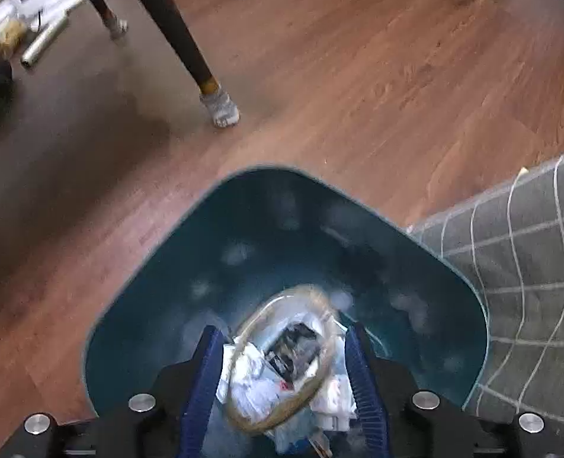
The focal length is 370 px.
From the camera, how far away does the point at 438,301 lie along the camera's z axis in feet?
0.811

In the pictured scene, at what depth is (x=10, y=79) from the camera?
0.804 metres

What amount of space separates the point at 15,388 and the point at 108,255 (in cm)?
30.8

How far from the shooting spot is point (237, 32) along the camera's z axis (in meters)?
0.784

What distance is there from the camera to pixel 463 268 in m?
0.235

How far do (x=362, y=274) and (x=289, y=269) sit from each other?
12.6 centimetres

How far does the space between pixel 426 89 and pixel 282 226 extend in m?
0.528

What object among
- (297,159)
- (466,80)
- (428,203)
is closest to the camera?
(428,203)

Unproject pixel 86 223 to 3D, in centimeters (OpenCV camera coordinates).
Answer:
(-35.2, -1.1, 58.8)

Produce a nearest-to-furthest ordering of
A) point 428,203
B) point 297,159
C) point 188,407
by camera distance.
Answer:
point 188,407
point 428,203
point 297,159

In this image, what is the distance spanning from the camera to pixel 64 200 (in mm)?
614

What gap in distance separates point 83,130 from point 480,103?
0.847 meters

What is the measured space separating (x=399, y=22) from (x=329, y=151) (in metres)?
0.467

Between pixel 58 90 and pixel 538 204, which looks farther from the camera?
pixel 58 90

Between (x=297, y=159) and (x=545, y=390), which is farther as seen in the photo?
(x=297, y=159)

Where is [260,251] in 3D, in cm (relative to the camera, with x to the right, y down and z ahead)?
(-2.1, 2.3, 37.0)

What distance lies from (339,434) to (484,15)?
1.094m

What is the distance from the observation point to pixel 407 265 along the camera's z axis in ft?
0.827

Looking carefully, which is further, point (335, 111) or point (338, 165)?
point (335, 111)

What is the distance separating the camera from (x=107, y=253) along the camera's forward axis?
1.837ft

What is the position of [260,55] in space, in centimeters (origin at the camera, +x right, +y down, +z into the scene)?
(-4.8, -38.0, 73.5)

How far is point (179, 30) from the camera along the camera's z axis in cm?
46.6

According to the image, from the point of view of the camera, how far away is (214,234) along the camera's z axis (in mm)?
288
